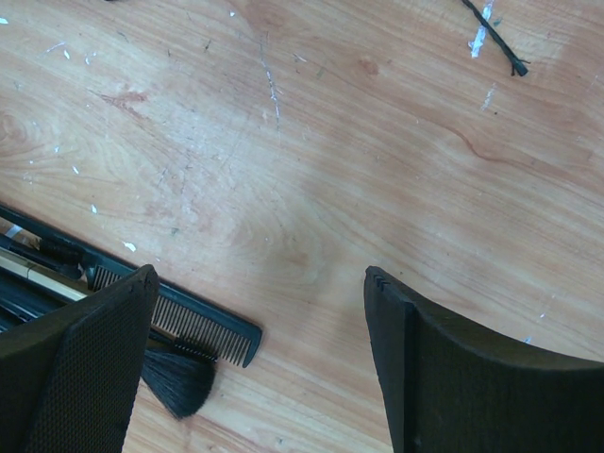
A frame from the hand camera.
Question: Pixel [296, 405] and pixel [494, 80]: which one is nearer to the camera?
Answer: pixel [494, 80]

Question: Is pixel [137, 342] nearer the camera than pixel [115, 119], or is it the reverse?
Answer: pixel [137, 342]

Question: Quick one: depth of pixel [423, 328]?
Answer: 9.1 centimeters

